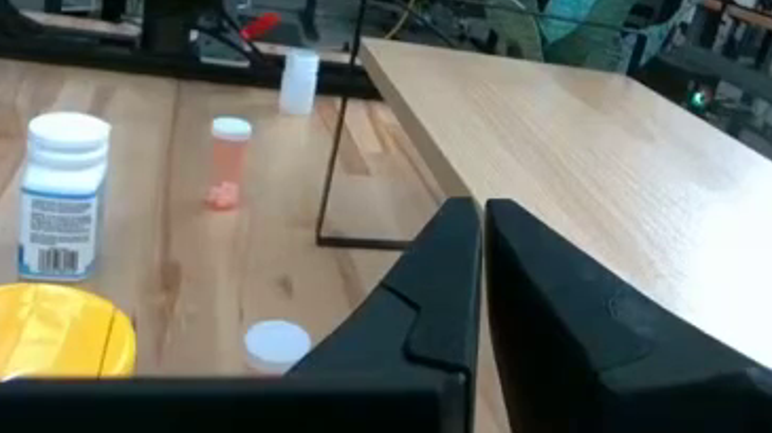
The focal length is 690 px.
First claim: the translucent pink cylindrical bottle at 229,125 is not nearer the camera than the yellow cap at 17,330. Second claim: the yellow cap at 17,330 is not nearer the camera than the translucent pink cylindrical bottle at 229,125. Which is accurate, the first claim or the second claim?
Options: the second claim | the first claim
the first claim
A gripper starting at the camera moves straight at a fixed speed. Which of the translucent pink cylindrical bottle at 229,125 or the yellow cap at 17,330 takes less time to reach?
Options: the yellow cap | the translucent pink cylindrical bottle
the yellow cap
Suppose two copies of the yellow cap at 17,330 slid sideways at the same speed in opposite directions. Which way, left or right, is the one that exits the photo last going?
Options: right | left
right
